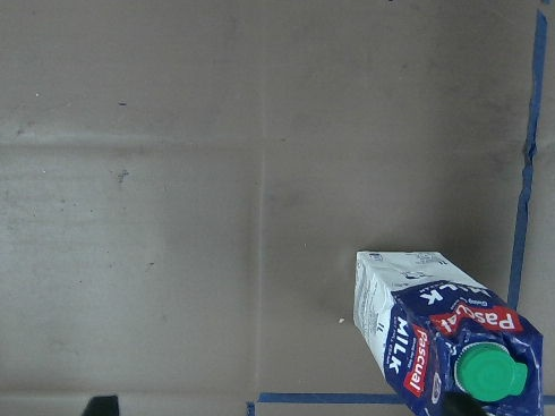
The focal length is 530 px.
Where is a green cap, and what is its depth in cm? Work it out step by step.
Position in the image: (488, 374)
Endpoints: (461, 353), (519, 393)
Size in pixels = √((519 − 461)² + (393 − 353)²) = 70 px
Real size ≈ 3.8 cm
Distance from the camera = focal length × real size ÷ size in pixels = 530 × 3.8 ÷ 70 = 28.8 cm
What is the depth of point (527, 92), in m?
0.440
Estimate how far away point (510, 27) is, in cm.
43.0
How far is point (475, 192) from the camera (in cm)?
45.5
